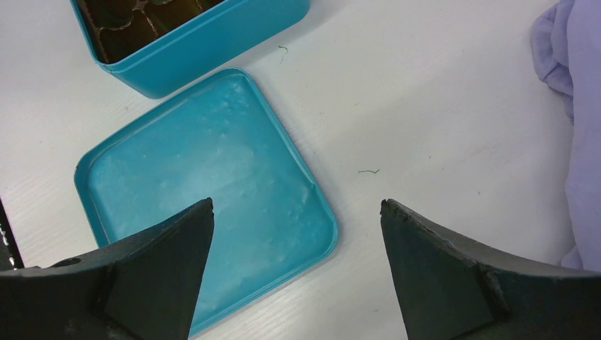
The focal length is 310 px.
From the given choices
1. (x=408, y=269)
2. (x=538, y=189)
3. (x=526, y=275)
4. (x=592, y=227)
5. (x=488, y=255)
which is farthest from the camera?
(x=538, y=189)

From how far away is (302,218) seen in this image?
9.70 inches

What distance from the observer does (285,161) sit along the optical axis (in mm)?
257

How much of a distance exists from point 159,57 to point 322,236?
7.54 inches

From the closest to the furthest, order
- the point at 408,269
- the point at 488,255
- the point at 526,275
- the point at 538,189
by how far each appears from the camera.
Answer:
the point at 526,275
the point at 488,255
the point at 408,269
the point at 538,189

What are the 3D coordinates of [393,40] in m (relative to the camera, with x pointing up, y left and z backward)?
(0.114, -0.082, -0.264)

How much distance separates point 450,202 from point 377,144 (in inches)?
2.79

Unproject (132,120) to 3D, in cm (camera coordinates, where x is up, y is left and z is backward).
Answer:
(4.8, 15.8, -28.8)

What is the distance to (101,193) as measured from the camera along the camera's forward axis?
0.909ft

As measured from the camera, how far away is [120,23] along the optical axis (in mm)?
262

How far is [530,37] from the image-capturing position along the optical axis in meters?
0.247

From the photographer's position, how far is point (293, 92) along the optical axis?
0.269 meters

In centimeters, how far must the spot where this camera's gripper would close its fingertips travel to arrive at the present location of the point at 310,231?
10.0

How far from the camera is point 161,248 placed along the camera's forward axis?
0.092 m

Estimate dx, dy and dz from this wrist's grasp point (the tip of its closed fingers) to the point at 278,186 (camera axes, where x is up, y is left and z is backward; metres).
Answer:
(0.004, 0.015, -0.104)

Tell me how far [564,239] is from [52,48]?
0.492 m

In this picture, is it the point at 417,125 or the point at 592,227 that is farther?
the point at 417,125

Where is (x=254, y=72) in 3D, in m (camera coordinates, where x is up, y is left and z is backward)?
(0.090, 0.041, -0.278)

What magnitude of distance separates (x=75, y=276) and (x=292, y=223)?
0.194 meters

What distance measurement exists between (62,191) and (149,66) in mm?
151

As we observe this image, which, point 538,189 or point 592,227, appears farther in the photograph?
point 538,189

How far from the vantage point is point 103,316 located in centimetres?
6.5

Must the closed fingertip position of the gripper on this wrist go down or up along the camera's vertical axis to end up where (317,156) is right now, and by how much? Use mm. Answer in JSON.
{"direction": "up", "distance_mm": 29}

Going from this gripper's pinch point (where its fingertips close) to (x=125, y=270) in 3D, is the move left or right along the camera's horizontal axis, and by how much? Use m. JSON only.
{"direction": "left", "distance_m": 0.040}

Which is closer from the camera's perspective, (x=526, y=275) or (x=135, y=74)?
(x=526, y=275)

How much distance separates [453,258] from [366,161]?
6.80 inches

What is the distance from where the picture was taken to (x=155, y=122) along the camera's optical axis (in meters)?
0.281
